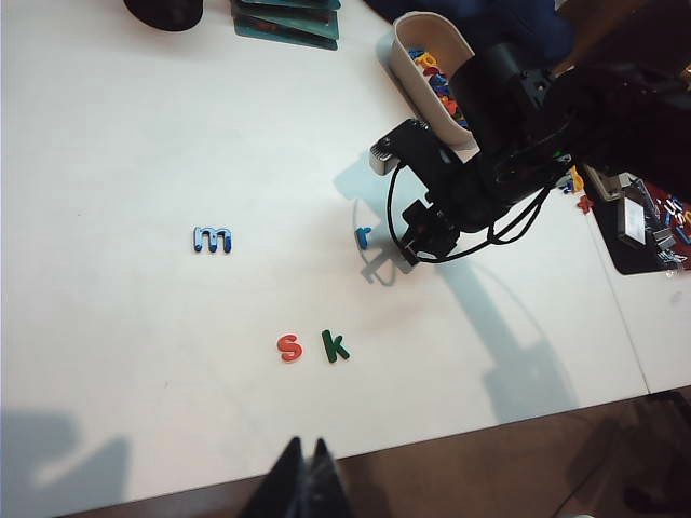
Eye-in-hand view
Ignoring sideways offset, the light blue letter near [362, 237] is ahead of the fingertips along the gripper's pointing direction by 0.417 m.
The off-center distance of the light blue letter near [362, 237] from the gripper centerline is 0.013 m right.
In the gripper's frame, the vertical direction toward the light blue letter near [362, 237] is down.
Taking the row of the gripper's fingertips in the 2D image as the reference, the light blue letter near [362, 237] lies above it.
